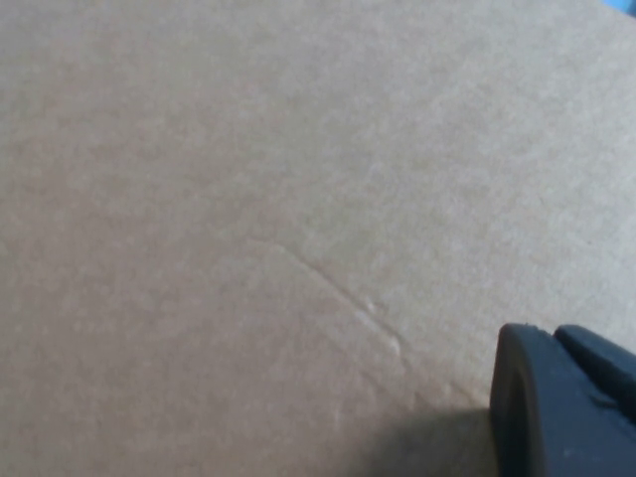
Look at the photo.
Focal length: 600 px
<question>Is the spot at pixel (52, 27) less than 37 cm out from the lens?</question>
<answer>Yes.</answer>
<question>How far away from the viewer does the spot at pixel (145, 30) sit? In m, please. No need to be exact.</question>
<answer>Roughly 0.21 m.</answer>
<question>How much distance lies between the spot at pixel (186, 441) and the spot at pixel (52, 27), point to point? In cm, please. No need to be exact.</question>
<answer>Roughly 15 cm.</answer>
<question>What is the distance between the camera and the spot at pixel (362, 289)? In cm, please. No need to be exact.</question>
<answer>Roughly 16 cm.</answer>
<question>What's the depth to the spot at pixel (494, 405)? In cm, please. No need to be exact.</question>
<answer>Roughly 12 cm.</answer>
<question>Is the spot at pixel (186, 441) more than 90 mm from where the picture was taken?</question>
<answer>Yes.</answer>
